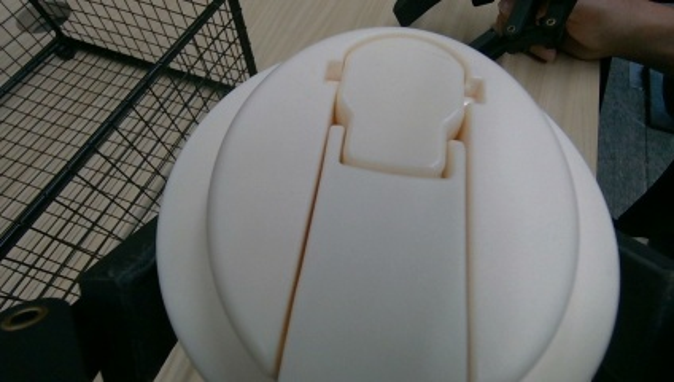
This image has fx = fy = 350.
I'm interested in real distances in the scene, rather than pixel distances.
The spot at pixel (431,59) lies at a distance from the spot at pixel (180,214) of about 5.9 cm.
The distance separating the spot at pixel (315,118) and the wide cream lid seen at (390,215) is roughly 2.4 cm.
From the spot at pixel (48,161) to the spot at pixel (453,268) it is 32.1 cm.
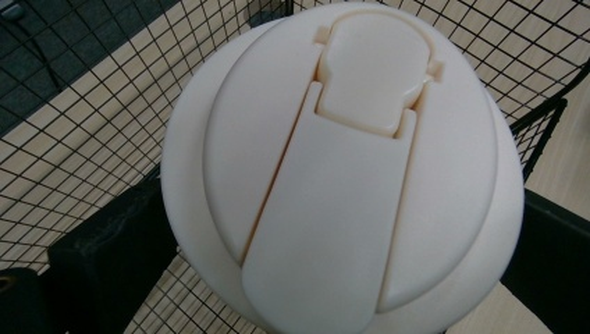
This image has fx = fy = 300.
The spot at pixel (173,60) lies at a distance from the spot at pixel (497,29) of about 34.3 cm.
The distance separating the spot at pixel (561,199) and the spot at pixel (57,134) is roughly 44.4 cm.
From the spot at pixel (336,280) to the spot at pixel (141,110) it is 28.2 cm.
